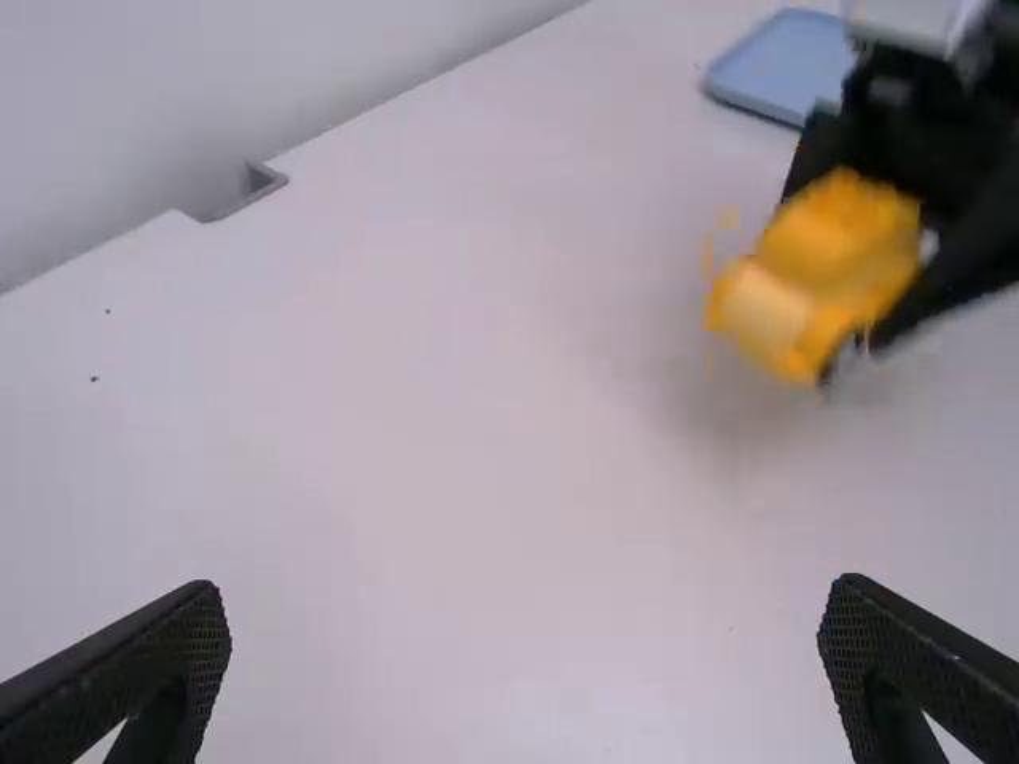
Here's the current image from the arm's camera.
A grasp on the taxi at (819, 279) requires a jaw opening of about 5.6 cm.
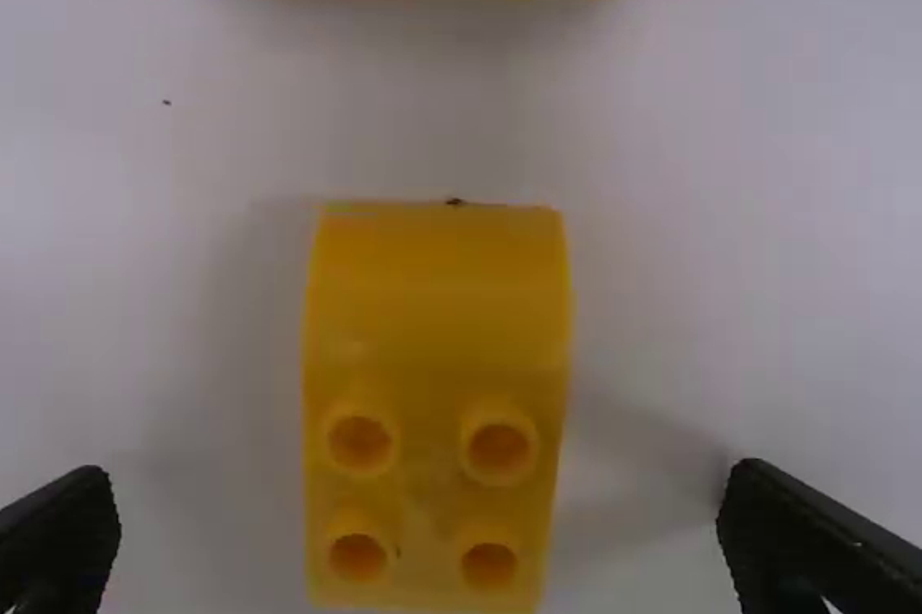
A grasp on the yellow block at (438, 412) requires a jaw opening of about 3.1 cm.
